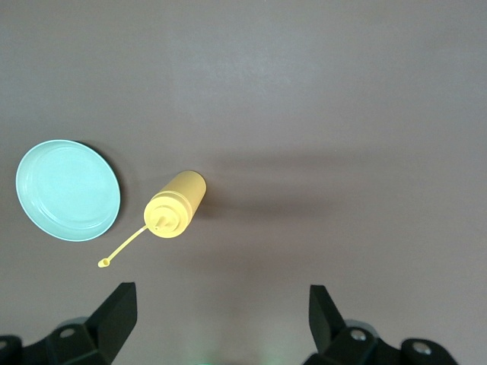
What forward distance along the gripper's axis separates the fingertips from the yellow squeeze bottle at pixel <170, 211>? 22.8 cm forward.
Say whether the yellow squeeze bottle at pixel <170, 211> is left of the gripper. yes
